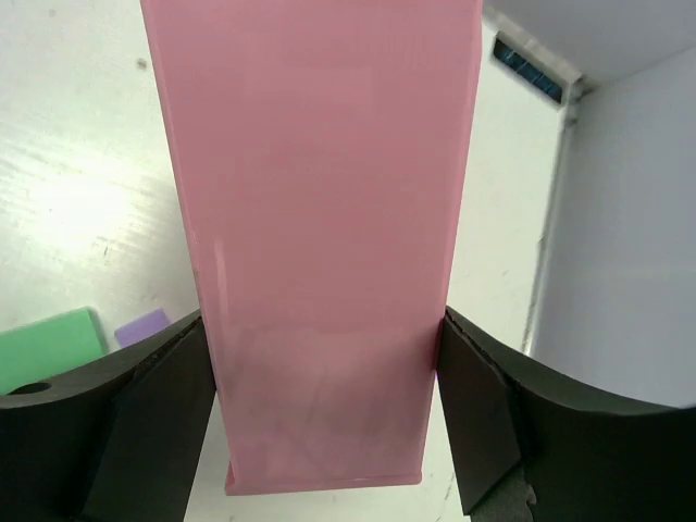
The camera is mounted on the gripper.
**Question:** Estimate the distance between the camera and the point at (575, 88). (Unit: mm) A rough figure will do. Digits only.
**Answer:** 500

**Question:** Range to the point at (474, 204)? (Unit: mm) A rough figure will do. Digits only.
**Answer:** 407

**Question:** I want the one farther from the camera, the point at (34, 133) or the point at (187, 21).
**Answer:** point at (34, 133)

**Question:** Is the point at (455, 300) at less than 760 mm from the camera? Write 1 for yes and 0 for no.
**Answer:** 1

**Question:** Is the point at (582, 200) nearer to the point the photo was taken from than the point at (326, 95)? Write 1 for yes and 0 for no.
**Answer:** 0

